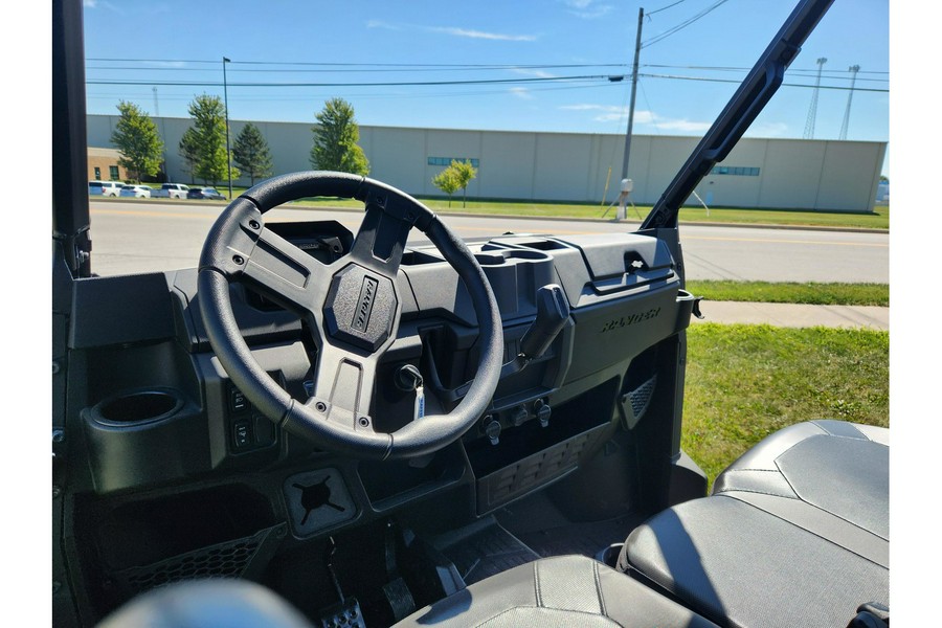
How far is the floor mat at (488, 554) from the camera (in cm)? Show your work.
Edge pixels: (437, 541), (540, 556)
Physical span ≈ 33.0 cm
Apparent span = √((540 - 437)² + (556 - 541)²) = 104 px
Focal length ≈ 580 px
Distance = focal length × physical span / apparent span = 580 × 33.0 / 104 = 184.0 cm
